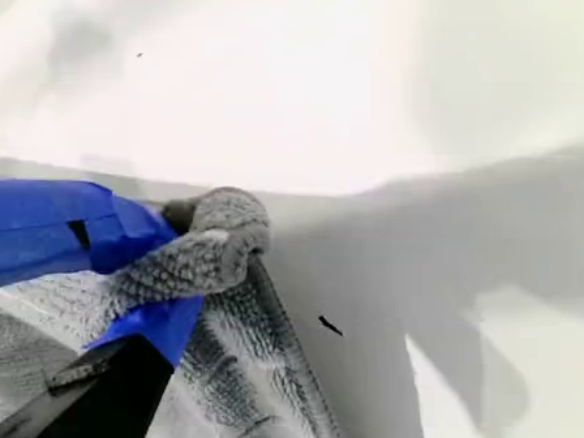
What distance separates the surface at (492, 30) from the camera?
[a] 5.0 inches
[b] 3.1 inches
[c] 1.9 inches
a
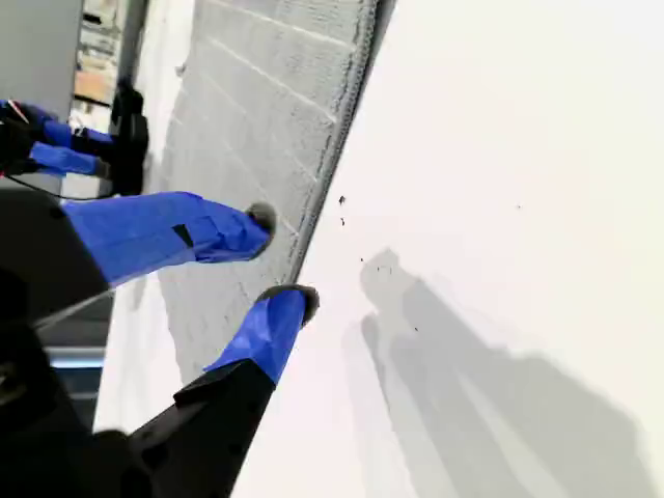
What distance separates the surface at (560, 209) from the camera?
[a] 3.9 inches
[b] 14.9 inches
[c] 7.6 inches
a
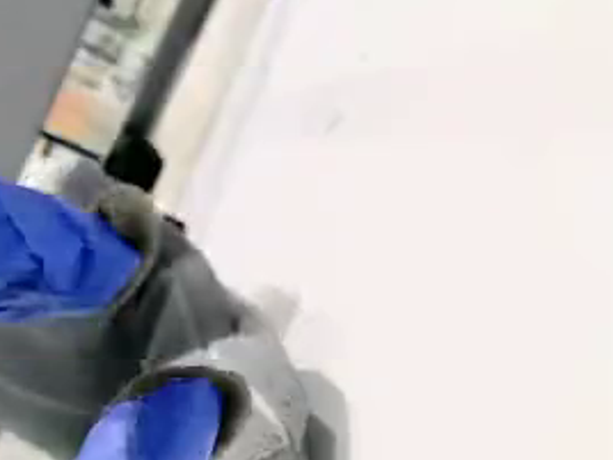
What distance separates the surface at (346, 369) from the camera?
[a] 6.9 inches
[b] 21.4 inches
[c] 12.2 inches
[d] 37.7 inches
c
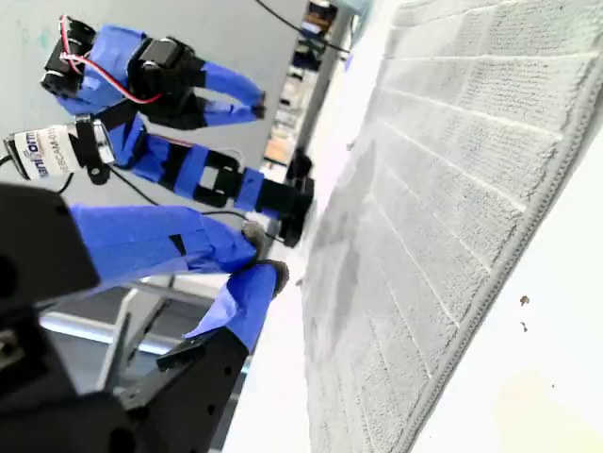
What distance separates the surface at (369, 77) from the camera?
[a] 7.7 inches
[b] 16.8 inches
b
